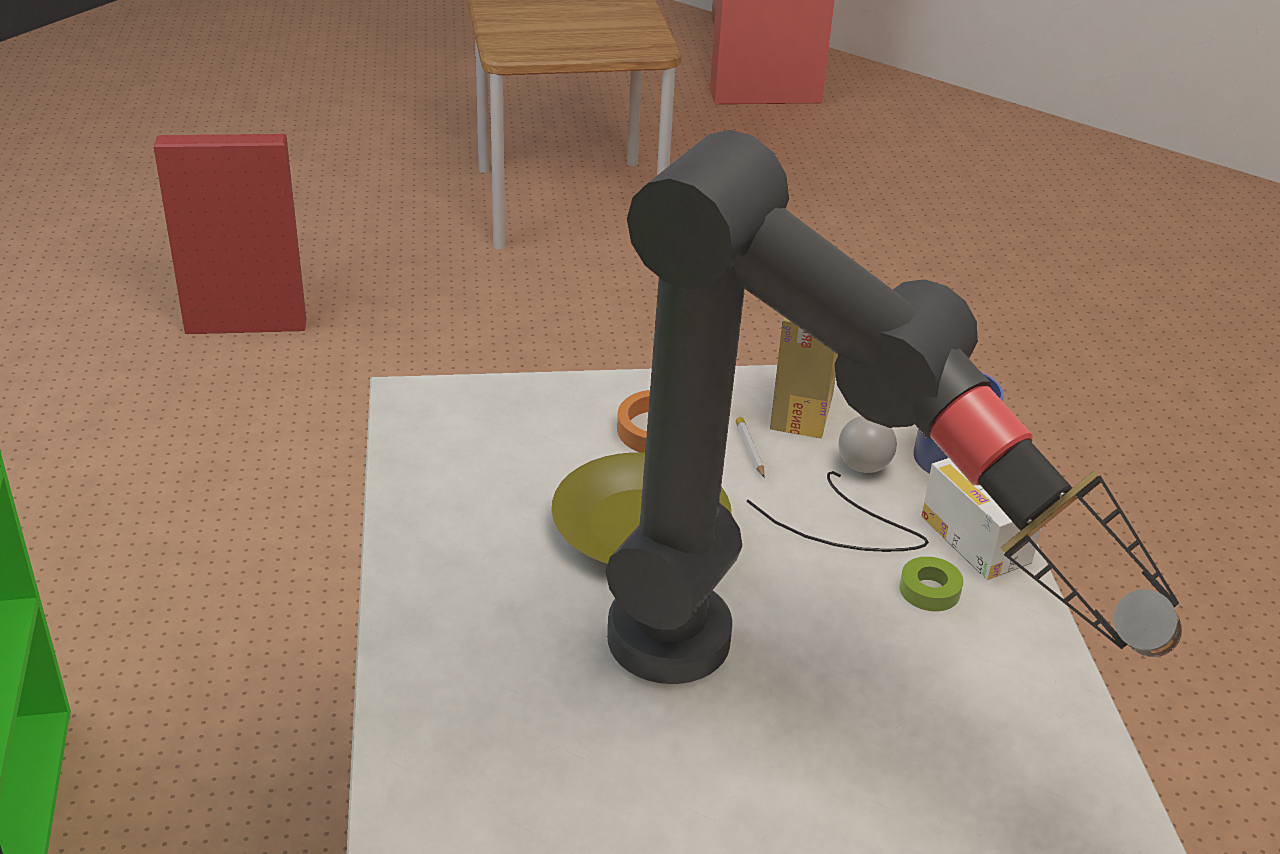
closer one (the pencil at (750, 445), point (767, 357)): the pencil at (750, 445)
further back: point (1221, 372) or point (600, 474): point (1221, 372)
depth reading for the box at (972, 521): 5.3 feet
distant one of the ball at (866, 445), point (124, 233): point (124, 233)
further back: point (196, 259) or point (666, 265): point (196, 259)
straight-line distance point (767, 357) to the box at (972, 521): 5.3 feet
camera depth of point (682, 635): 4.8 feet
estimated 3D distance, point (666, 265) to point (1221, 372): 7.7 feet
